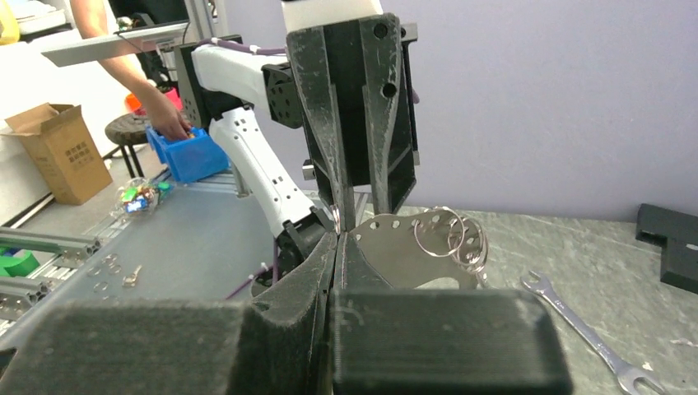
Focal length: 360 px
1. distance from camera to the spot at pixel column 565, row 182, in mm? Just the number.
722
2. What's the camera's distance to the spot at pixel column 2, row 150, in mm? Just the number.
2114
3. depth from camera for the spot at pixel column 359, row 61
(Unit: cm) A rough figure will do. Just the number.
20
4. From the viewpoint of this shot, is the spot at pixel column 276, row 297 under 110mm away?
Yep.
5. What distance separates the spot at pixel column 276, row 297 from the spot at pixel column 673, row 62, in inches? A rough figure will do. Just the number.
30
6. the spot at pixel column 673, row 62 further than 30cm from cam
Yep.
